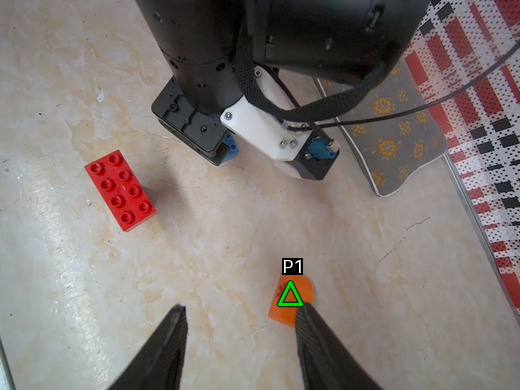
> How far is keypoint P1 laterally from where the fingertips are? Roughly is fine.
61 millimetres to the right
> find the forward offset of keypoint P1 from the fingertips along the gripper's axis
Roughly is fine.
133 millimetres
